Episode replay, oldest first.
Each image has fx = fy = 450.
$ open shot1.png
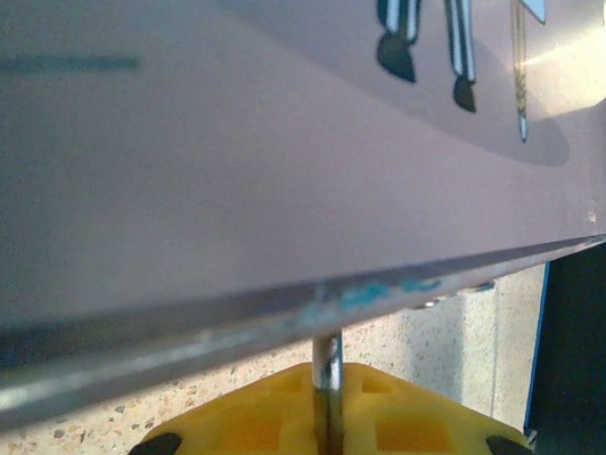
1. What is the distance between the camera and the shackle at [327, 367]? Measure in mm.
71
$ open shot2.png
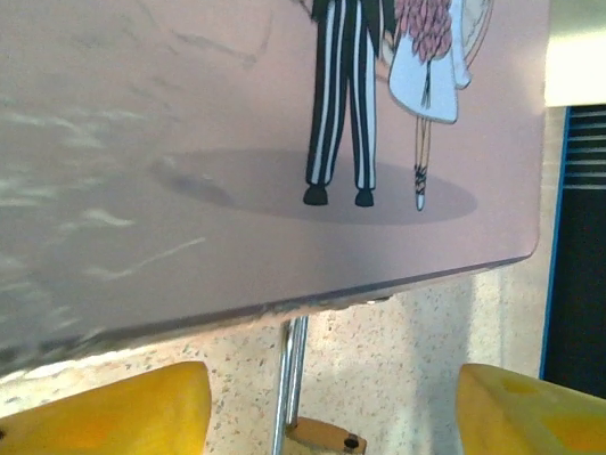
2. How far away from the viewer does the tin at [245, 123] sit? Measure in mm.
63
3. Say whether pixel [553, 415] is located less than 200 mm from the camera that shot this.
yep
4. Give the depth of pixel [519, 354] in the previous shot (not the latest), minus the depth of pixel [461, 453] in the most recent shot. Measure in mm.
122
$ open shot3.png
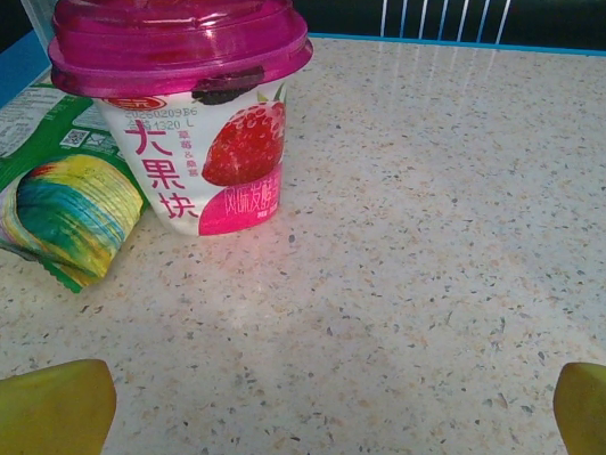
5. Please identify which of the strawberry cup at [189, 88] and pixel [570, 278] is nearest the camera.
strawberry cup at [189, 88]
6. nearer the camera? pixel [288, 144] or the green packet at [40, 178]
green packet at [40, 178]
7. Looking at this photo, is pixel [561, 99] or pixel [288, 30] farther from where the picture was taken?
pixel [561, 99]
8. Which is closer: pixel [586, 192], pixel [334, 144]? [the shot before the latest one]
pixel [334, 144]
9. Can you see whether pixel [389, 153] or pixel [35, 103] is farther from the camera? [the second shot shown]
pixel [389, 153]
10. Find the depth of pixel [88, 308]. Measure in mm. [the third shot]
205
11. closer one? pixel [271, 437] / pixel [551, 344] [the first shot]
pixel [271, 437]
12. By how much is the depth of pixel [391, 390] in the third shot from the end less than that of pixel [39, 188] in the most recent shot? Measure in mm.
144
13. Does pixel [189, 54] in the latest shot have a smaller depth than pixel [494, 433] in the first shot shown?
nope
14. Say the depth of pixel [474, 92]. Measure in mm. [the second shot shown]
125
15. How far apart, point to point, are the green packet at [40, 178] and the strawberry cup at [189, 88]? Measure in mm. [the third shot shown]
114
